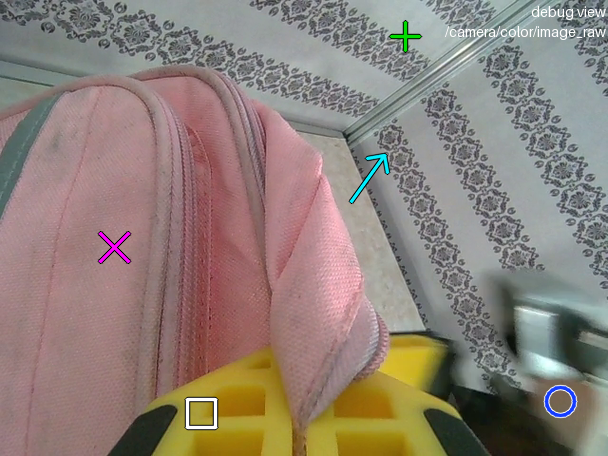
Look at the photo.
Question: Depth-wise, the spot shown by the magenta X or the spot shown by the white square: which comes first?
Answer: the spot shown by the white square

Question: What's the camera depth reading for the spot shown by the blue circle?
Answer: approximately 0.159 m

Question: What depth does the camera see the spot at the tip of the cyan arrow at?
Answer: approximately 0.902 m

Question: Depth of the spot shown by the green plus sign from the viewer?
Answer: approximately 0.663 m

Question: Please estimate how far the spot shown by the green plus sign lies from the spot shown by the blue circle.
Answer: approximately 0.661 m

